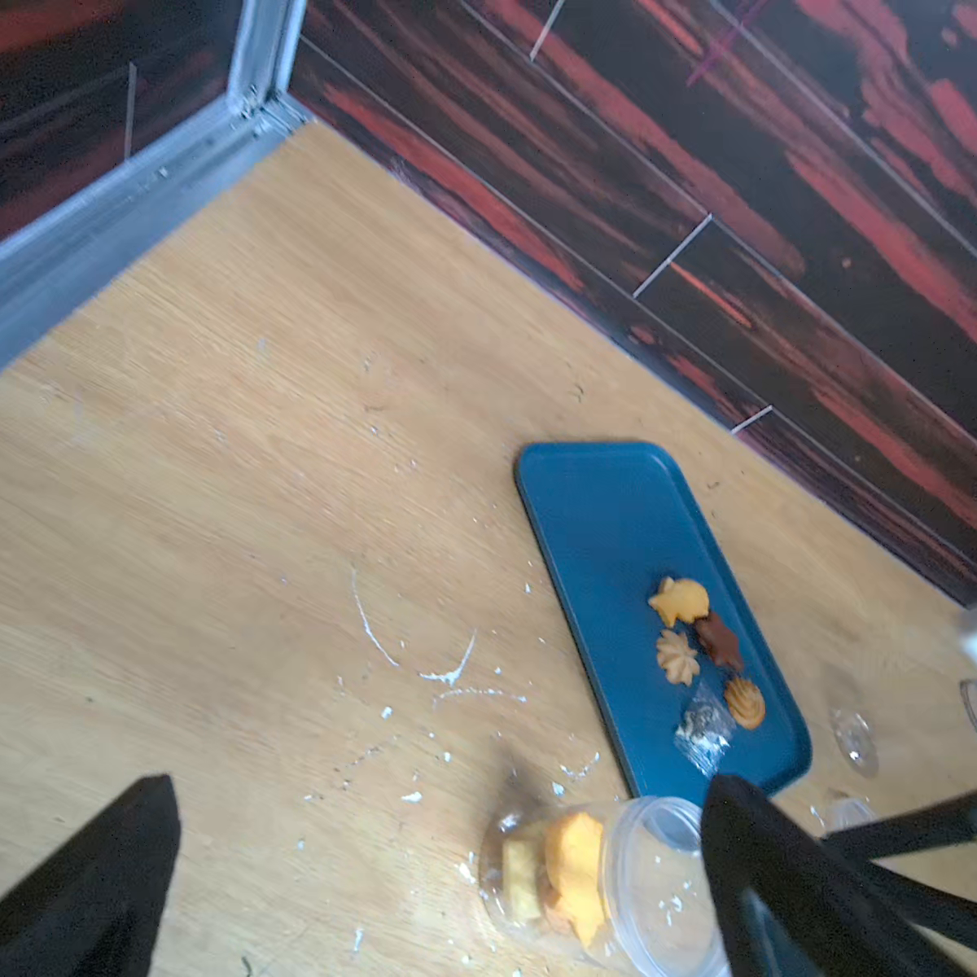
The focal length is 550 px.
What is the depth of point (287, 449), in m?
0.380
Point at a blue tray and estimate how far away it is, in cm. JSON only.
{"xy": [619, 523], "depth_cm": 50.6}
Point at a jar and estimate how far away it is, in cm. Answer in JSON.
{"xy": [619, 907], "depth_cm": 21.8}
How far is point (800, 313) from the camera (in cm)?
59.7
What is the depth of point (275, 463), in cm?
37.2
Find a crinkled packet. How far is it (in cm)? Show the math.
Location: (706, 727)
Edge pixels: (690, 760), (721, 698)
Size in the image = sqrt((721 - 690)^2 + (760 - 698)^2) = 69 px
Real size: about 5.6 cm
Distance = focal length * real size / size in the image = 550 * 5.6 / 69 = 44.6 cm
